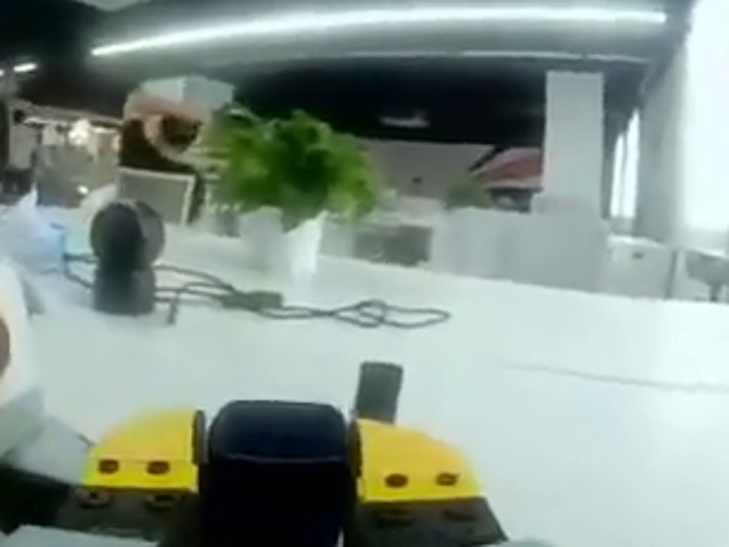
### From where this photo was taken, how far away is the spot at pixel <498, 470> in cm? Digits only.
32.8

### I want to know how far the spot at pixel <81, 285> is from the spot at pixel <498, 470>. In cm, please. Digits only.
59.6

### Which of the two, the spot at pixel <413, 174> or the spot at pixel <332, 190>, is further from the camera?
spot at pixel <413, 174>

